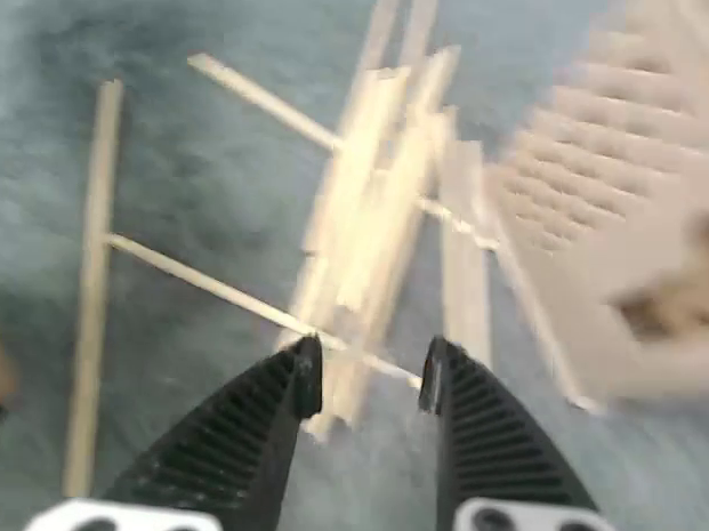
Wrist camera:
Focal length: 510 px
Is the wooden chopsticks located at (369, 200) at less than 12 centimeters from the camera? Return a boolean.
false

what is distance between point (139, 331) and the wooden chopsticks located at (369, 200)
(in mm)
I get 128 millimeters.

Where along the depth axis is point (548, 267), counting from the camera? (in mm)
The depth is 259 millimeters.

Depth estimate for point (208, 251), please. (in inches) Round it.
It's roughly 10 inches from the lens.

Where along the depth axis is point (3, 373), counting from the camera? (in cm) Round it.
Around 20 centimeters.

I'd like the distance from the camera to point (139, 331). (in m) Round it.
Estimated at 0.23 meters.

